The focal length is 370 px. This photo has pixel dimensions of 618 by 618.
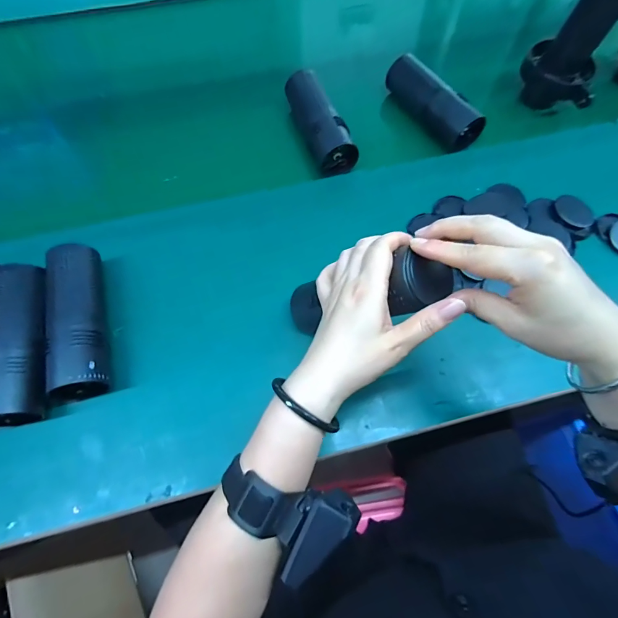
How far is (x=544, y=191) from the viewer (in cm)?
82.6

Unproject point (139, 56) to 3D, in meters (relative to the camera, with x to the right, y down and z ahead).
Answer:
(-0.670, -0.998, 1.459)

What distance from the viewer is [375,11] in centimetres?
186.5

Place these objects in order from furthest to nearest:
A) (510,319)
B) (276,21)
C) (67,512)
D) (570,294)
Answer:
(276,21), (67,512), (510,319), (570,294)

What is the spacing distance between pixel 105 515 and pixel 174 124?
1.774 metres

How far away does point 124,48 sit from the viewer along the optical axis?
1457 mm

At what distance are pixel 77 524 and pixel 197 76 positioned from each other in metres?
1.718

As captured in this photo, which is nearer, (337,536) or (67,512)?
(337,536)

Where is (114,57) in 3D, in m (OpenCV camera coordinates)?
(-0.778, -1.008, 1.477)

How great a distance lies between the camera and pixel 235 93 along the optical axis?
5.619 ft

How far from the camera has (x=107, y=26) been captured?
4.499ft

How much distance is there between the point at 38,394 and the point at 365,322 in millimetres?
335

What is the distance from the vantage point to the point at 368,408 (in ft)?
1.268

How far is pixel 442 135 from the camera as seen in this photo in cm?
52.1

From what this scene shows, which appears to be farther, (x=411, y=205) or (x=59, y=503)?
(x=411, y=205)

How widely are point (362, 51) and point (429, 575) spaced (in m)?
2.346

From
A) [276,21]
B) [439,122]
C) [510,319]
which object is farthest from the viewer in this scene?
[276,21]

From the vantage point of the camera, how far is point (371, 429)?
1.232ft

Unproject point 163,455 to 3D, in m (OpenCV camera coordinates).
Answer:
(-0.146, 0.148, 0.371)

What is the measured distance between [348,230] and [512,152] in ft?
1.740

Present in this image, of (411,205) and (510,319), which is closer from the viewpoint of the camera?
(510,319)

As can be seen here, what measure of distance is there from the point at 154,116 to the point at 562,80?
5.474 feet

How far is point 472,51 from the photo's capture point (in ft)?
5.684
